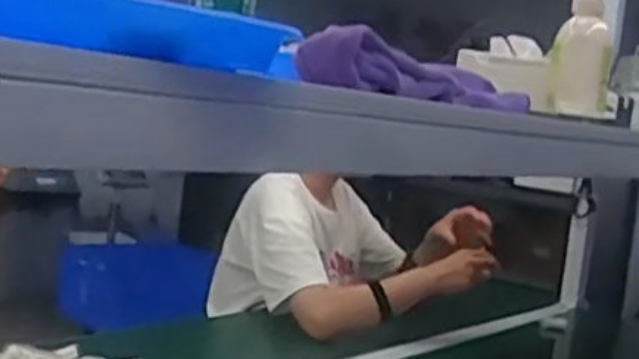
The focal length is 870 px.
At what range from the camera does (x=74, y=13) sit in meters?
0.427

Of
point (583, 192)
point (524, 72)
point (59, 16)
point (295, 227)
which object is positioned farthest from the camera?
point (583, 192)

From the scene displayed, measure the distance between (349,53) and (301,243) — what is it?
3.230 ft

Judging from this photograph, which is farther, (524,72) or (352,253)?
(352,253)

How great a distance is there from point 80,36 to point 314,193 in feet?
4.525

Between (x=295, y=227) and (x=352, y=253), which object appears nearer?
(x=295, y=227)

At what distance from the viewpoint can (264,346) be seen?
1.658 metres

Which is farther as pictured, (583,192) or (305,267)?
(583,192)

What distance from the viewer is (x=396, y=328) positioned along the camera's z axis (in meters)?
1.896

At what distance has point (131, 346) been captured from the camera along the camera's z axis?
5.422 ft

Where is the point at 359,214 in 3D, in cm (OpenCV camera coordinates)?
(9.3, 7.9, 199.7)

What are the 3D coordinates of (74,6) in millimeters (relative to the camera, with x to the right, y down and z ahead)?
(-120, -85, 425)

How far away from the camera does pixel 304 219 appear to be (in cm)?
172.4

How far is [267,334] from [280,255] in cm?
17.9

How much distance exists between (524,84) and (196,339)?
83.1cm

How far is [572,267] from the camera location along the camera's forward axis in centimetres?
214.3

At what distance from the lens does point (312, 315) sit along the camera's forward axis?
1.524 metres

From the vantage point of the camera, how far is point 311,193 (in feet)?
5.861

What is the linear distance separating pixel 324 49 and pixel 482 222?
3.690 feet

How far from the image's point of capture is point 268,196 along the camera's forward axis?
5.504 ft

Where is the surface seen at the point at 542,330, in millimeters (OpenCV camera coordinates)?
(484, 327, 1896)

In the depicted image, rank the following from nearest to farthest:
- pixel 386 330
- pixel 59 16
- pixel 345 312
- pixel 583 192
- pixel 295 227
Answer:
1. pixel 59 16
2. pixel 345 312
3. pixel 295 227
4. pixel 386 330
5. pixel 583 192

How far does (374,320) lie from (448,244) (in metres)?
0.340
